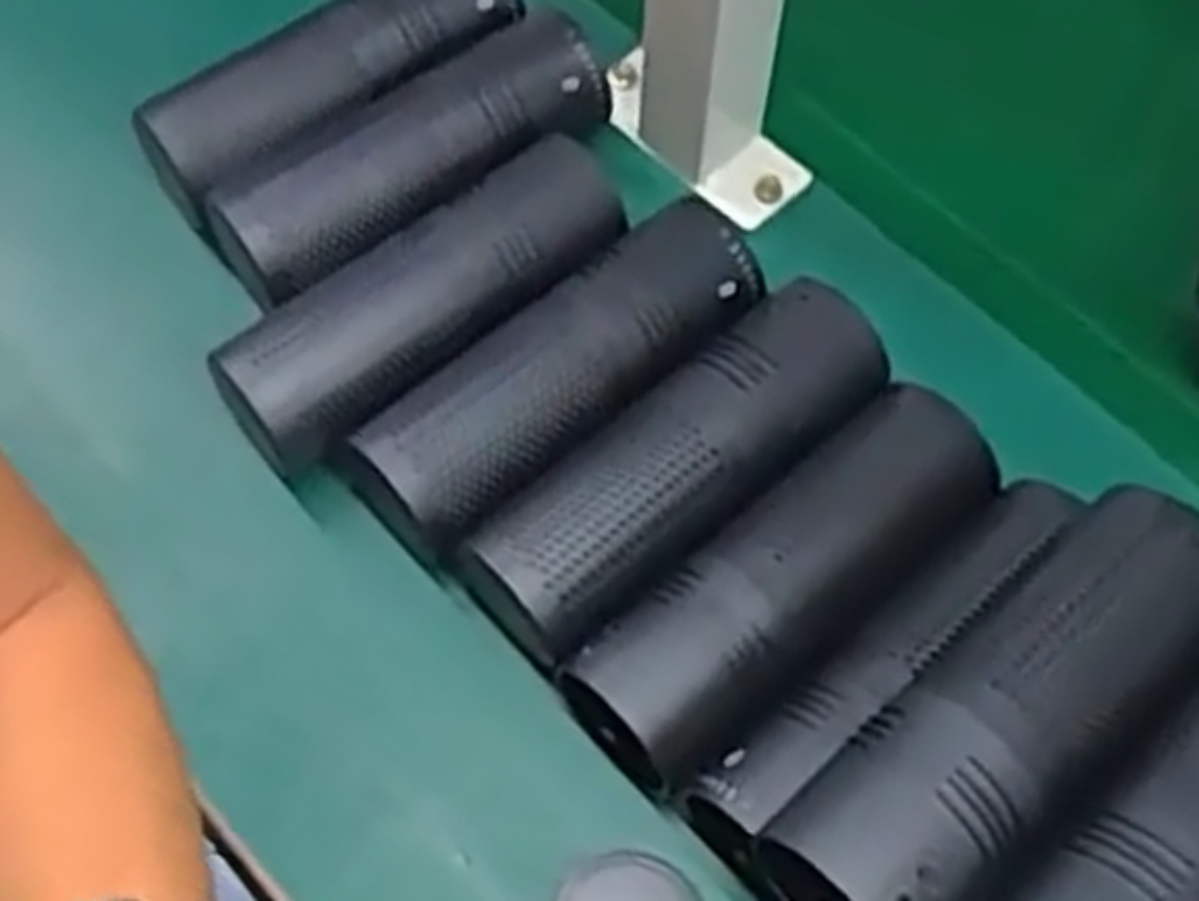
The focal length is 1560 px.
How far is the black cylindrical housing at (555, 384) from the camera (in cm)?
58.2
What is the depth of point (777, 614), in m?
0.513
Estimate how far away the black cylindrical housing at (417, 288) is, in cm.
59.9
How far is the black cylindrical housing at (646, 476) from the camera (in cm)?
55.8
